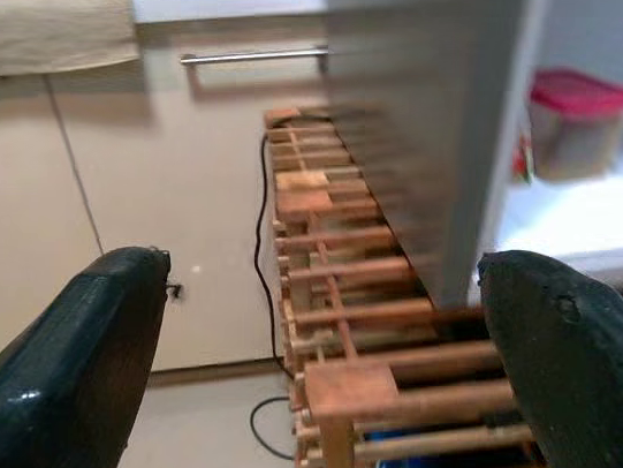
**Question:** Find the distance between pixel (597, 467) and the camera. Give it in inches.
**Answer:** 2.8

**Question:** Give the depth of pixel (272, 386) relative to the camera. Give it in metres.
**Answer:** 0.959

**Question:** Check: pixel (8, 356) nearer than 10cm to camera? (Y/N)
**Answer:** Y.

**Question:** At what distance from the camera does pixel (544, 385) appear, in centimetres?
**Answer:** 8.1

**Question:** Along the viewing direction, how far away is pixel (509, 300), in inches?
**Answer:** 3.6

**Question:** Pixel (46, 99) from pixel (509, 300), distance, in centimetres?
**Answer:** 71.0

